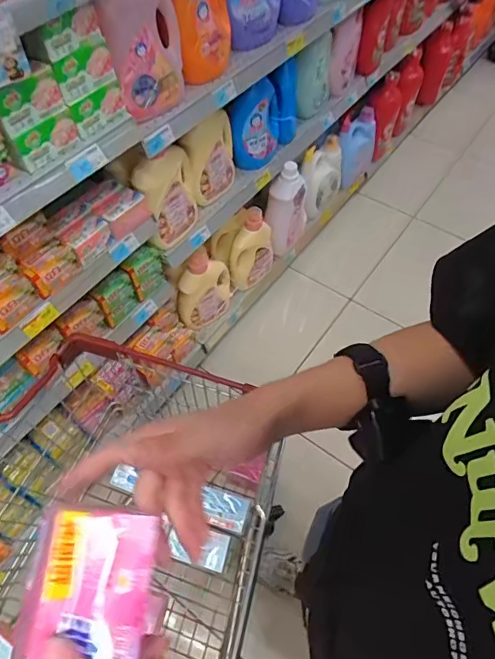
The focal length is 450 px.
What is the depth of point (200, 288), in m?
1.341
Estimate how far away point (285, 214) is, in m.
1.473
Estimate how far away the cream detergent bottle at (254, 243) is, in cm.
146.5
